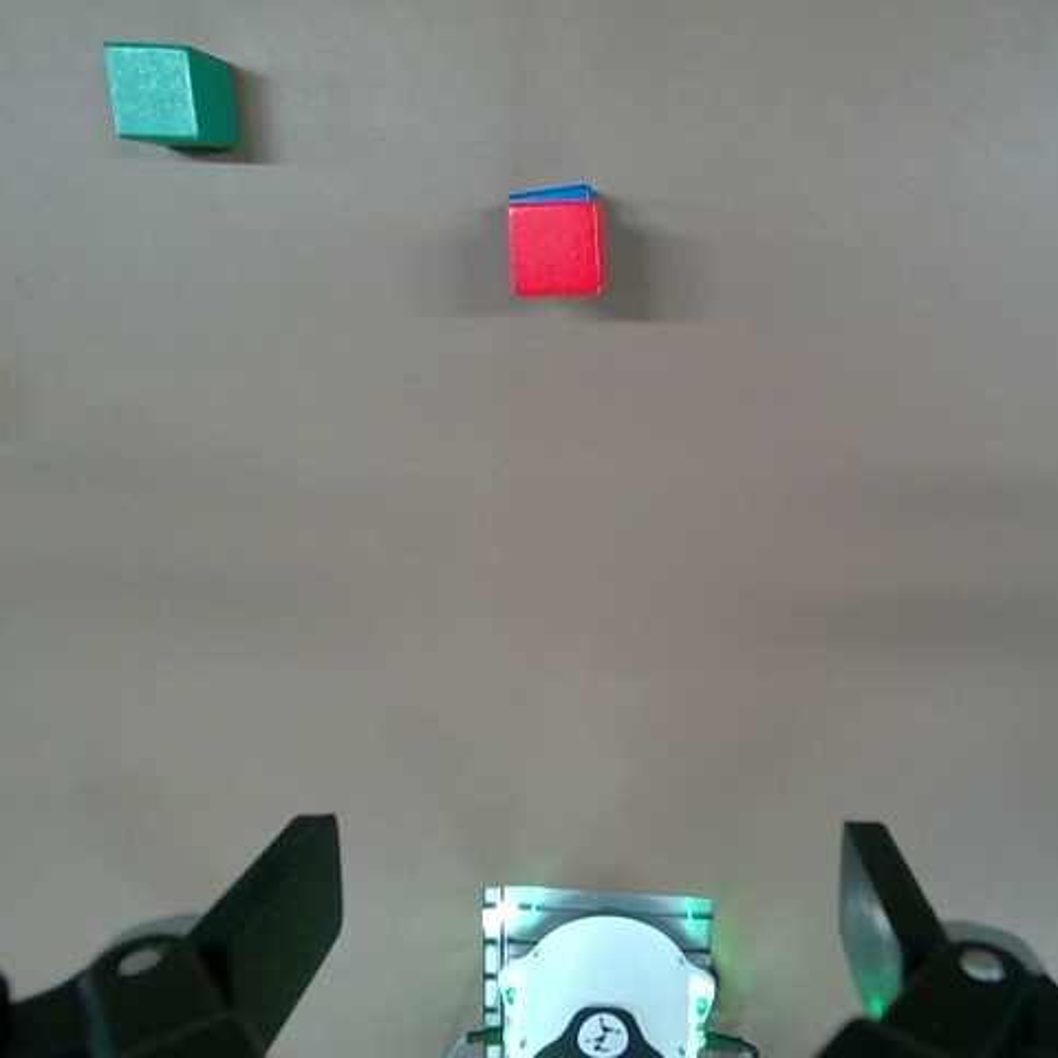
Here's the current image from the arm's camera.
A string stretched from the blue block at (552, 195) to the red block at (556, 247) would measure 3.4 centimetres.
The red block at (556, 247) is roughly 5.2 centimetres across.
